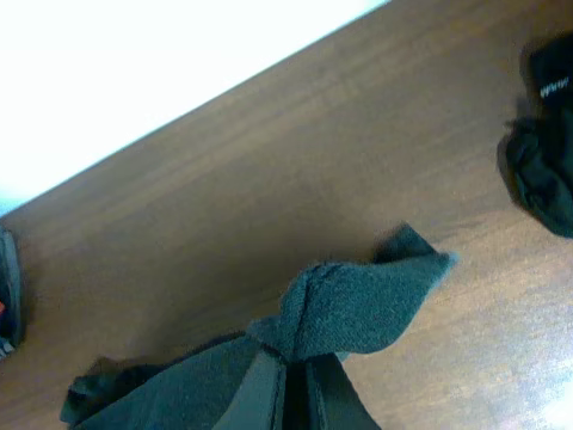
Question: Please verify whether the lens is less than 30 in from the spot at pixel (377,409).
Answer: Yes.

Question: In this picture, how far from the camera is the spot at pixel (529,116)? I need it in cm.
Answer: Approx. 53.3 cm.

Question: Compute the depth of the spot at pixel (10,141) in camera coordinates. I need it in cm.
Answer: Approx. 67.9 cm.

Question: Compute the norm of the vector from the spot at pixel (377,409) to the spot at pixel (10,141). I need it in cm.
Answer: Approx. 73.1 cm.

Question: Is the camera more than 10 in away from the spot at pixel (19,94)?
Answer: Yes.

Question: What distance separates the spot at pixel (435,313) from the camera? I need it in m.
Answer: Approx. 0.497 m.

